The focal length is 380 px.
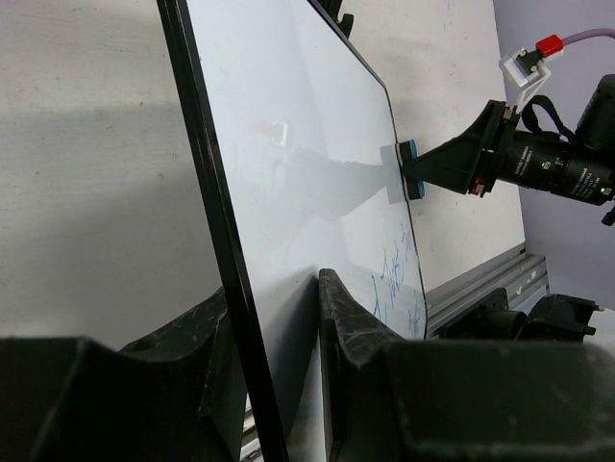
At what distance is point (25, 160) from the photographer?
0.237m

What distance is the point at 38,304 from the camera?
0.781 ft

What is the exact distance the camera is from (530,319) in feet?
1.600

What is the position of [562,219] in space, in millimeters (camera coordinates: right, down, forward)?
(500, -28, 712)

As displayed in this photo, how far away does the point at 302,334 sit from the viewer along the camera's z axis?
131mm

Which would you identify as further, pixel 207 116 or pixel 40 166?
pixel 40 166

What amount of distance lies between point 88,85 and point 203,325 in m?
0.247

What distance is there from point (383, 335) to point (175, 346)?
1.72 inches

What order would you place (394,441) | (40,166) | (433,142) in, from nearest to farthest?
(394,441) < (40,166) < (433,142)

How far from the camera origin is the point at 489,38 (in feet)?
2.156

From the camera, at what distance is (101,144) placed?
0.264 metres

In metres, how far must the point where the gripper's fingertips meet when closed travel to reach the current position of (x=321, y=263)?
0.017

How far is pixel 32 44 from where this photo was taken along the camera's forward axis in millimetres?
241

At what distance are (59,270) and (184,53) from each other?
0.693 feet

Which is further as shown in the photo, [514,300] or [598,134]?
[514,300]

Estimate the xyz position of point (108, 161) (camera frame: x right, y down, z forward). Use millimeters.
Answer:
(-137, -52, 267)

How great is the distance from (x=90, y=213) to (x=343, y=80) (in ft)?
0.632

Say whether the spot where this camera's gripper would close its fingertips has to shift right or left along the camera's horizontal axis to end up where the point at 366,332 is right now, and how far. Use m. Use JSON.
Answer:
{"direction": "right", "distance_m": 0.020}

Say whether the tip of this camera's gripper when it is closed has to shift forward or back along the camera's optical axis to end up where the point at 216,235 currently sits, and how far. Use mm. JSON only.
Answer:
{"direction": "back", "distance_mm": 51}

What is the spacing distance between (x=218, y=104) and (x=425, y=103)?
1.595 feet

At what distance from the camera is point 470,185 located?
409 millimetres

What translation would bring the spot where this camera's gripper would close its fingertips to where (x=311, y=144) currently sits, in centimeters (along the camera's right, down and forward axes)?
(1.0, -5.6, 1.8)

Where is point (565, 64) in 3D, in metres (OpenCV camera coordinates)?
(0.466, -0.297, 0.655)

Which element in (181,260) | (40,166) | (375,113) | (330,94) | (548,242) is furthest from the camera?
(548,242)

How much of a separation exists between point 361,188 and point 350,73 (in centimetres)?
8.5

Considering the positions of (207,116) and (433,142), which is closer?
(207,116)

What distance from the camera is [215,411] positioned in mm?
77
